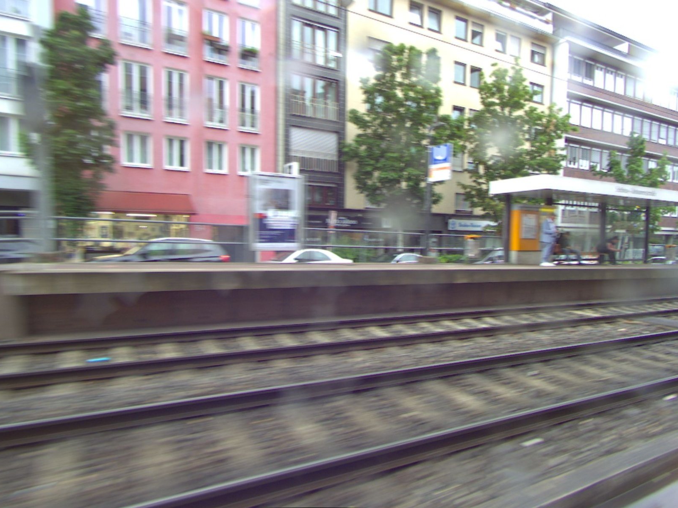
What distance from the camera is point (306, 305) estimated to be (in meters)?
9.34

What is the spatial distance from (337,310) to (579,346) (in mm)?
4831

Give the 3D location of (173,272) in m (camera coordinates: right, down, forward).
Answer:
(-2.93, 0.32, 7.23)

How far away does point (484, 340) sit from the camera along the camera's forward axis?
23.7ft

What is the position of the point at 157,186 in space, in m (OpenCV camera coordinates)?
(-8.18, -2.95, 18.44)

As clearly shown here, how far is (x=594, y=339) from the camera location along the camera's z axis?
722cm

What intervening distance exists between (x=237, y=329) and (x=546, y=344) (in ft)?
17.4

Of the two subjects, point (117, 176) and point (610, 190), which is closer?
point (610, 190)

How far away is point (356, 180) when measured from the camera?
21587mm

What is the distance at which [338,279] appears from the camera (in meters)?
8.91

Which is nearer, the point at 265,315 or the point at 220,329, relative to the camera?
the point at 220,329

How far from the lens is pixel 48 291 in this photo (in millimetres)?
6272

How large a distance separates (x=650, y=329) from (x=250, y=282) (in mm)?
8064

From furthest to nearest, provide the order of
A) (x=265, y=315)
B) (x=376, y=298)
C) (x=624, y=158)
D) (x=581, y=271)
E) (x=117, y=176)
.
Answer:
(x=624, y=158) > (x=117, y=176) > (x=581, y=271) > (x=376, y=298) > (x=265, y=315)

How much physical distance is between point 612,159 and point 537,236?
24534 millimetres

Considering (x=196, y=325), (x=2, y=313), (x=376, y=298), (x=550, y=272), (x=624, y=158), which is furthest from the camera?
(x=624, y=158)

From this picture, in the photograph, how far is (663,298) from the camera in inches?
562

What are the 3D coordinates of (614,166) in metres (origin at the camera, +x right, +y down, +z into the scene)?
(20.30, -6.23, 32.00)

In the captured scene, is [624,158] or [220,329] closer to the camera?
[220,329]

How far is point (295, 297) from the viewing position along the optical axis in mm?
9203

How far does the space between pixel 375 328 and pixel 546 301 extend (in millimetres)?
7134

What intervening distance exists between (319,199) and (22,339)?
703 inches

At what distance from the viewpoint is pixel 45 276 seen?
6.25m
